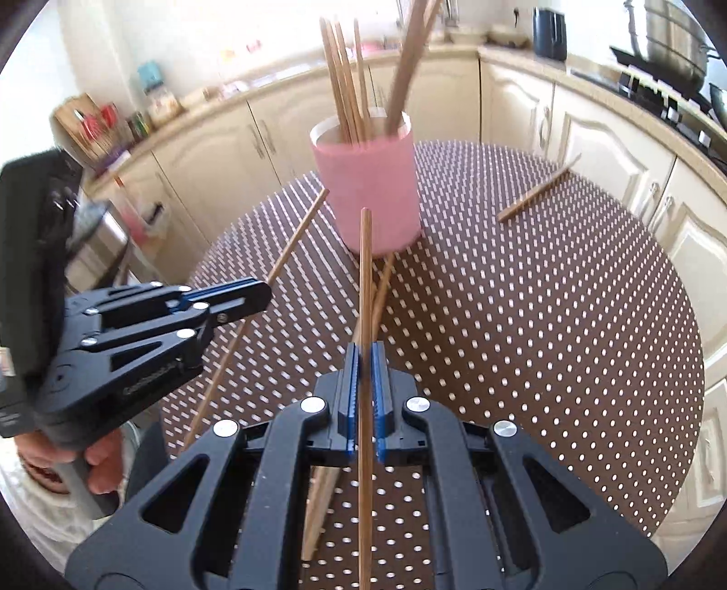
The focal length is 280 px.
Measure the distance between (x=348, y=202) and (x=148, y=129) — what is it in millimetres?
1400

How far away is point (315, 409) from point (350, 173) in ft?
0.569

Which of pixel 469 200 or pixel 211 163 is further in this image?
pixel 211 163

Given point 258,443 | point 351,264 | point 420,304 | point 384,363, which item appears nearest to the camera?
point 258,443

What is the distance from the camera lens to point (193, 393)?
0.205 meters

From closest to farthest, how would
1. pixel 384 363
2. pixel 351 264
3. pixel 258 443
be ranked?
pixel 258 443 < pixel 384 363 < pixel 351 264

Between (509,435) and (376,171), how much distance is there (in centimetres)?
18.5

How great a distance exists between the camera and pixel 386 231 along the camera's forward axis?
0.240 meters

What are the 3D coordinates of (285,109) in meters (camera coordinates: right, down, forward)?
(-0.265, -0.625, 0.773)

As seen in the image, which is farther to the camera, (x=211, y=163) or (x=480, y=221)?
(x=211, y=163)

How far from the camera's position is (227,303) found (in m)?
0.144

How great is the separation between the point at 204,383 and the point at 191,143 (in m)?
0.963

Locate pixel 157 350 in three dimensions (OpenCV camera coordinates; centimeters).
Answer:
(-7.9, 2.3, 8.5)

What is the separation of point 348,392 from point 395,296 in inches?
5.84

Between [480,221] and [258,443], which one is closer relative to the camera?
[258,443]

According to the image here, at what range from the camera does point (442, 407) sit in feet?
0.260

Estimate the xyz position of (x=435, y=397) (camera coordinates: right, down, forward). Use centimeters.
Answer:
(4.8, 6.9, 17.5)

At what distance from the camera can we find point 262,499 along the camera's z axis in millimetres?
45

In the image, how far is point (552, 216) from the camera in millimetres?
251

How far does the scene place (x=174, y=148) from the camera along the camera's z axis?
0.751m

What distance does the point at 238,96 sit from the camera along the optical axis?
27.25 inches

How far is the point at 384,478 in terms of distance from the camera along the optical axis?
5.97 inches

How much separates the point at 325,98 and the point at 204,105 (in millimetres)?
553
